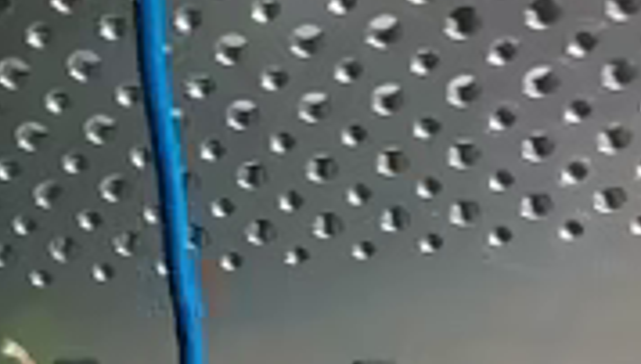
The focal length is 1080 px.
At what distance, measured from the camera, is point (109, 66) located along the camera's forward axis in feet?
0.95

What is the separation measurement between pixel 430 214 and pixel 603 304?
0.07 m

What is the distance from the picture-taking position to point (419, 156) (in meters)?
0.31

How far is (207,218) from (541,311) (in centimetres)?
10.8

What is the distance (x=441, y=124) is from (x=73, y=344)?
0.14 meters

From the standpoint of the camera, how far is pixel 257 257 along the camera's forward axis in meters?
0.33

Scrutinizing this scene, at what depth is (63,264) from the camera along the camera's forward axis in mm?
327

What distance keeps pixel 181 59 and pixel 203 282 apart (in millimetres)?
77

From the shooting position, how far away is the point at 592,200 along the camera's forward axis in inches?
12.59

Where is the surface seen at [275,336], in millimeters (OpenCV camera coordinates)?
(-14, 50, 345)

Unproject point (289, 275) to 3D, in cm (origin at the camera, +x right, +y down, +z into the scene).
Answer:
(-0.9, 2.9, 33.2)

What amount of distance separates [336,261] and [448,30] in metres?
0.08

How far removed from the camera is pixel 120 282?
33.1 centimetres

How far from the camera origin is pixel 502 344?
13.74 inches

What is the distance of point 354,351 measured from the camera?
0.35 metres

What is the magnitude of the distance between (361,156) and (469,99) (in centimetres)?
3.3

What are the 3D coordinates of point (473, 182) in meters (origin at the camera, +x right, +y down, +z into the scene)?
(0.043, 0.000, 0.315)

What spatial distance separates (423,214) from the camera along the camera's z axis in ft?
1.05
